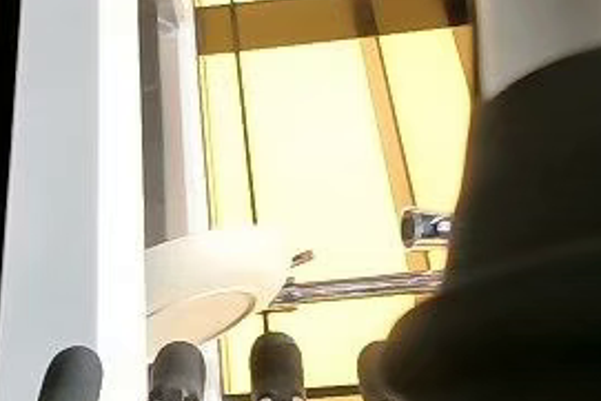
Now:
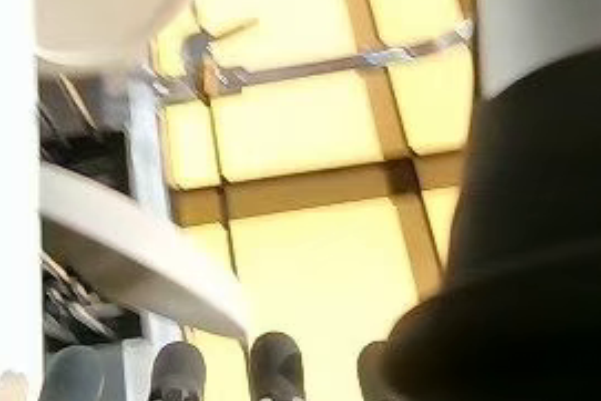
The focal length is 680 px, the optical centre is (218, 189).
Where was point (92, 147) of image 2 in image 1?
hidden
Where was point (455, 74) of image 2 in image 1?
hidden
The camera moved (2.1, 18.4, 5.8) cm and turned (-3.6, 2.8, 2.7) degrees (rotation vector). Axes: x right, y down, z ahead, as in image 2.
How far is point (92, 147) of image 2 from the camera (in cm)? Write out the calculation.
Same point in image 1: hidden, so can't triangulate
Depth by eye ≈ 62.0 cm
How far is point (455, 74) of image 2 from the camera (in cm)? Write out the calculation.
Same point in image 1: hidden, so can't triangulate
Depth by eye ≈ 80.9 cm
